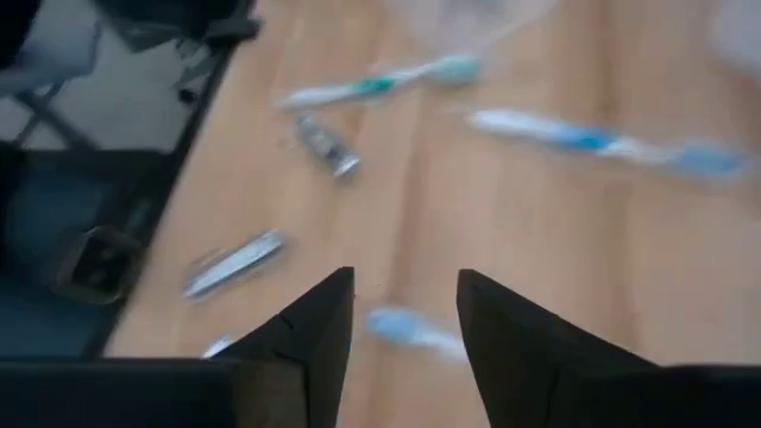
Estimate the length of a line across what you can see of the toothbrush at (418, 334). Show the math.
Physical size ≈ 1.8 cm
Edge pixels: (415, 346), (424, 317)
Size in the image = sqrt((424 - 415)^2 + (346 - 317)^2) = 30 px
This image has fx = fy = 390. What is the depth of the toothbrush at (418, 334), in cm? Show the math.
Distance from the camera = focal length * physical size / size in the image = 390 * 1.8 / 30 = 23.4 cm
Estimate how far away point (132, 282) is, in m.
0.287
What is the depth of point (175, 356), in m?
0.260
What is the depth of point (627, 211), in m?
0.231
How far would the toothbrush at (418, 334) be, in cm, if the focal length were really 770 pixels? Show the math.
Distance from the camera = focal length * physical size / size in the image = 770 * 1.8 / 30 = 46.2 cm
